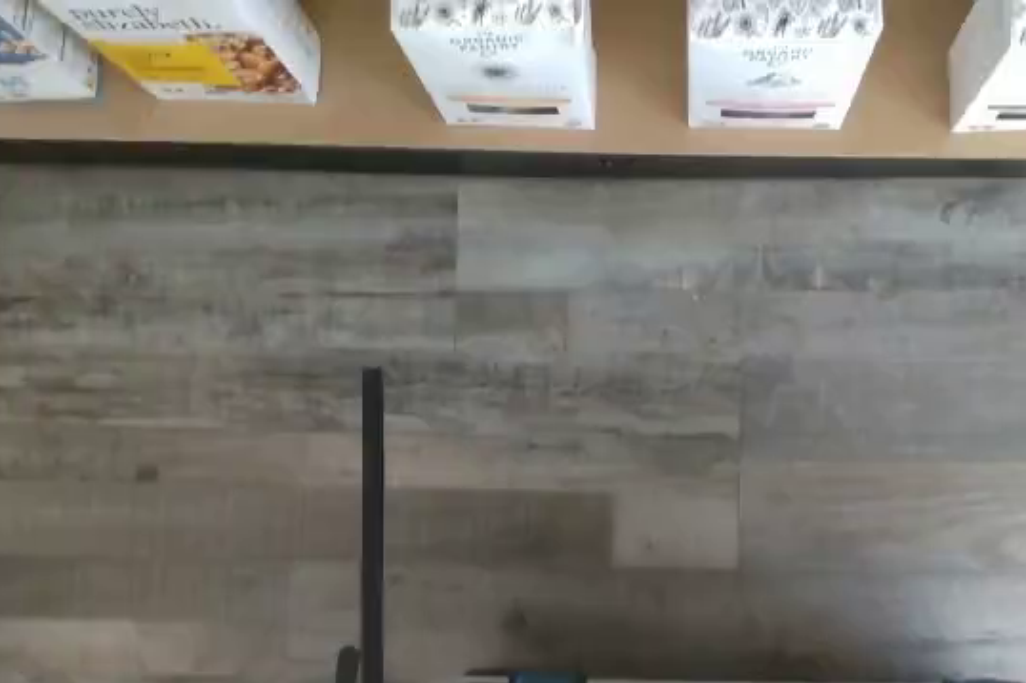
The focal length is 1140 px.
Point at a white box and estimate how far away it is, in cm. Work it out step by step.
Location: (496, 52)
Edge pixels: (412, 64), (594, 64)
Apparent size = 594 − 412 = 182 px
True size ≈ 12.6 cm
Distance = focal length × true size ÷ apparent size = 1140 × 12.6 ÷ 182 = 78.9 cm
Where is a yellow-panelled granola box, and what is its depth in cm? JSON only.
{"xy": [189, 42], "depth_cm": 81.2}
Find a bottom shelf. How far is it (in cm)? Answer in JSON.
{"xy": [637, 119], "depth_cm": 91.4}
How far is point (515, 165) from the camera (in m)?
0.958
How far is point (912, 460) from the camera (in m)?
0.959
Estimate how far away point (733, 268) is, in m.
0.976
